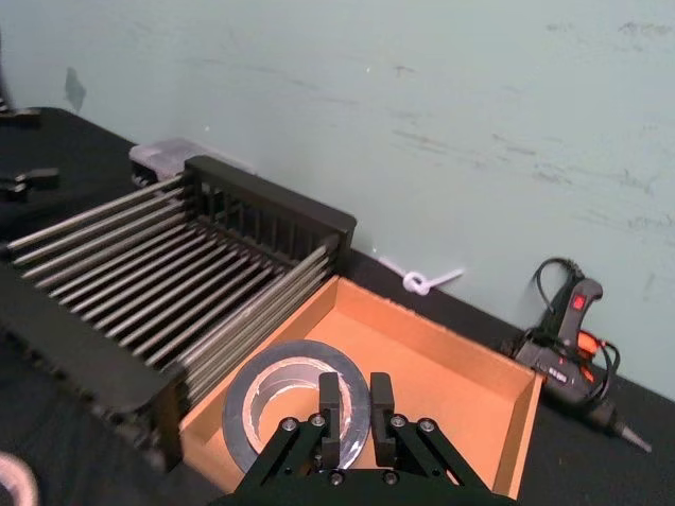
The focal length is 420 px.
Input: Estimate the camera's range to the surface at (209, 362). (Unit: inches)
Output: 11.1
Input: Estimate the camera's range to the surface at (567, 332). (Unit: inches)
Output: 14.0
Input: Estimate the camera's range to the surface at (314, 352). (Unit: inches)
Output: 7.4
Input: Estimate the camera's range to the surface at (85, 179). (Unit: inches)
Output: 23.0
Input: Estimate the camera's range to the surface at (322, 360). (Unit: inches)
Output: 7.3
Input: Estimate the camera's range to the surface at (546, 411). (Unit: inches)
Output: 14.0
